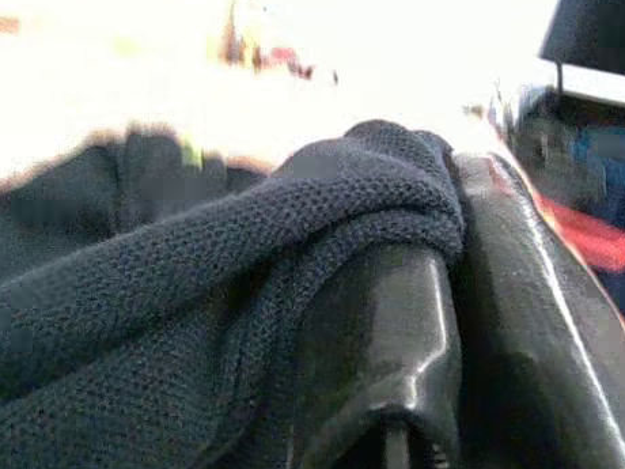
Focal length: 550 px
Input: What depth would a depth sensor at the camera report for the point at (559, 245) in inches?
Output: 2.6 in
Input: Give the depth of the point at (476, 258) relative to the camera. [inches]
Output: 2.6 in
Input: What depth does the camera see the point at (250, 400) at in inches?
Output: 2.6 in
